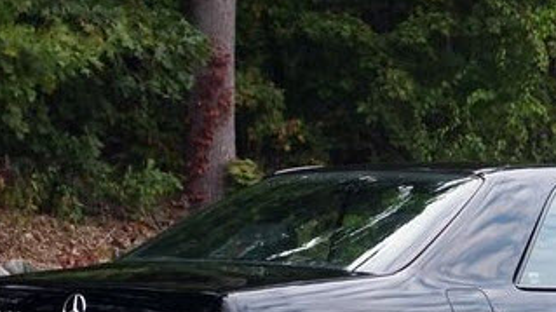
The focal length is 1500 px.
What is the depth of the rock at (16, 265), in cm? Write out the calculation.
Edges: (3, 267), (33, 265)
Real size ≈ 29.4 cm
Size in the image = √((33 − 3)² + (267 − 265)²) = 30 px
Depth = focal length × real size / size in the image = 1500 × 29.4 / 30 = 1470.0 cm
